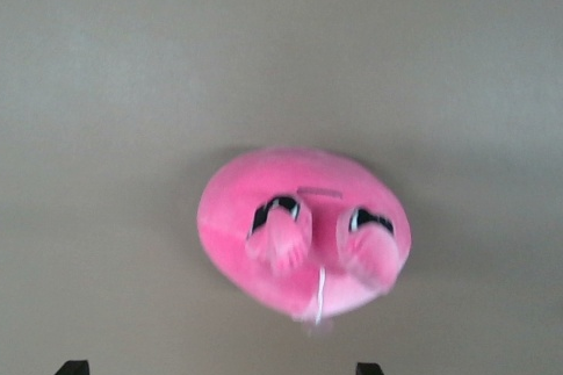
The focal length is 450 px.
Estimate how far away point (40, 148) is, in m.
0.473
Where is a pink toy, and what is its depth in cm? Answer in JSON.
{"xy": [300, 225], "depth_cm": 29.5}
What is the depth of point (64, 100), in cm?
46.0
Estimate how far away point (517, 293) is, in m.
0.490
